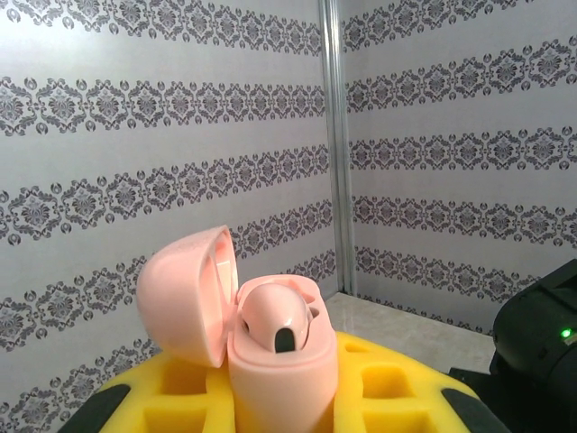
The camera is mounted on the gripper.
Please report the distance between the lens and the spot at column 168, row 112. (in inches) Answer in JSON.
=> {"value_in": 22.8}
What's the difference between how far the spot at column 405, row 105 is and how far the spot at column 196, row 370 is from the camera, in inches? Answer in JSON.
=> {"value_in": 26.4}
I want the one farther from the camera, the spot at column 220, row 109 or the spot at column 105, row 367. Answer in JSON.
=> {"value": "spot at column 220, row 109"}
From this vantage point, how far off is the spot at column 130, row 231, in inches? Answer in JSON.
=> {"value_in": 21.8}
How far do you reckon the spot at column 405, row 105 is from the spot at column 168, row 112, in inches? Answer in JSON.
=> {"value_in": 18.8}
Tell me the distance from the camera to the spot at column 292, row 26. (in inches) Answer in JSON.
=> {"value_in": 29.7}
